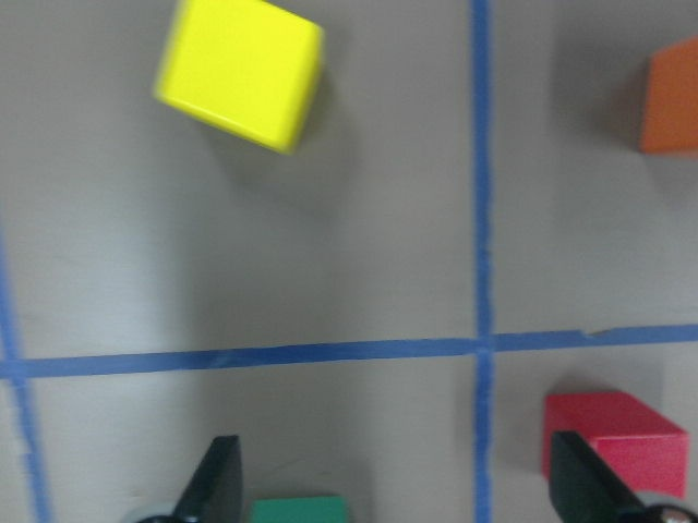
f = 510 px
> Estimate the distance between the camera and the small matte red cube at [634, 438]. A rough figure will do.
The depth is 26 cm.
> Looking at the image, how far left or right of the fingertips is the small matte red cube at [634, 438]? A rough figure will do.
13 cm right, roughly.
